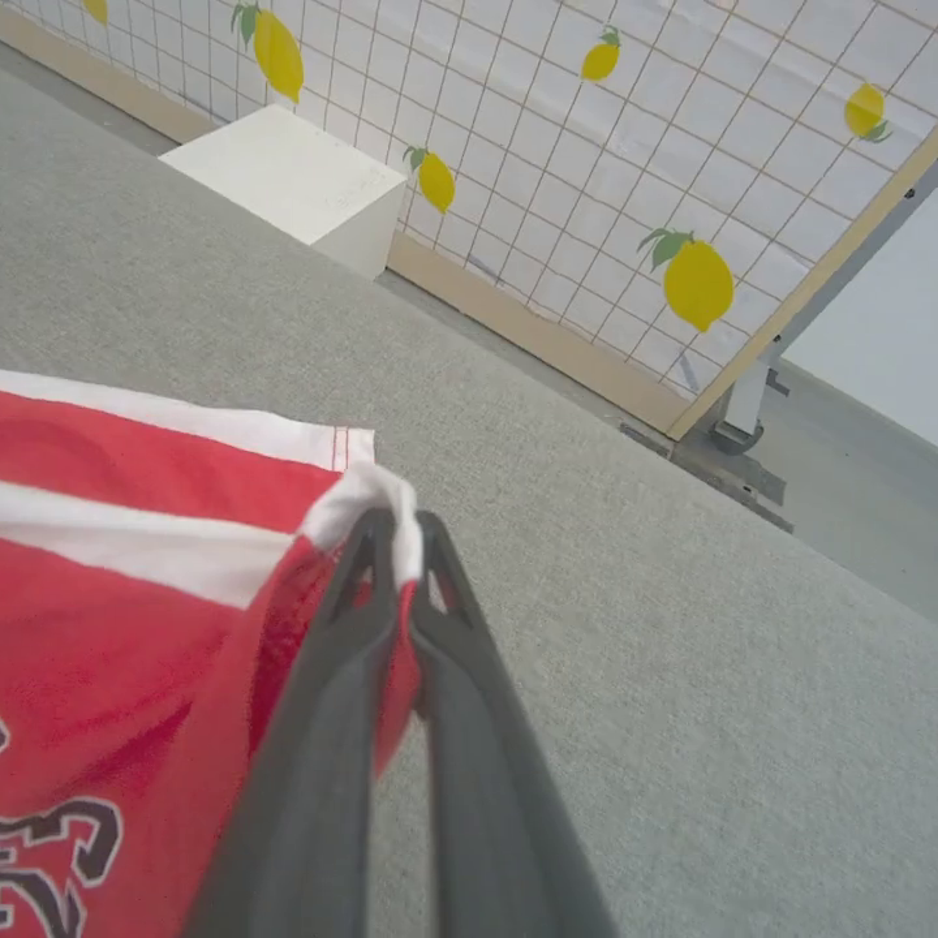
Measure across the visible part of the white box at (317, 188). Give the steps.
Real size ≈ 25.2 cm
Edges: (214, 130), (393, 231)
Apparent size = sqrt((393 - 214)^2 + (231 - 130)^2) = 206 px
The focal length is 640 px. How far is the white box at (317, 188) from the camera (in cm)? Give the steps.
Depth = focal length * real size / apparent size = 640 * 25.2 / 206 = 78.3 cm
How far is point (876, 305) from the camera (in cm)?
74.5
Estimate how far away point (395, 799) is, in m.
0.184
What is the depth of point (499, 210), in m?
0.767
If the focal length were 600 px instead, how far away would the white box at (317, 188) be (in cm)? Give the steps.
Depth = focal length * real size / apparent size = 600 * 25.2 / 206 = 73.4 cm
